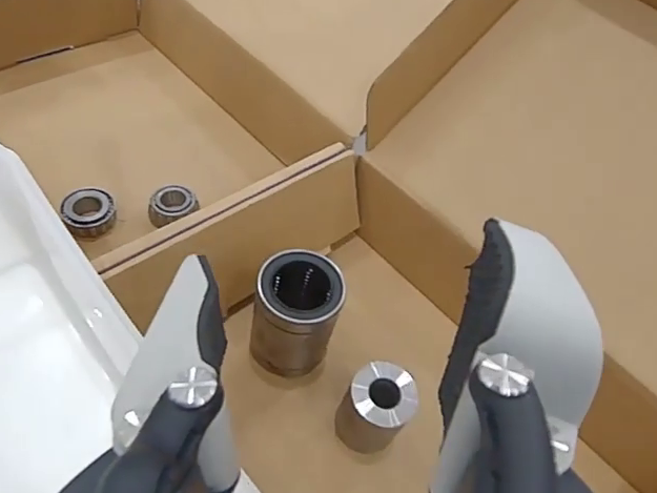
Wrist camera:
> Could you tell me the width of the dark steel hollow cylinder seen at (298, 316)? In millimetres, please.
roughly 46 mm
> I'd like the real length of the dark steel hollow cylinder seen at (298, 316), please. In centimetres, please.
I'd guess 8.1 cm.
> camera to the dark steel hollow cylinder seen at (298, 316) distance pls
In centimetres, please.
I'd estimate 26.8 cm.
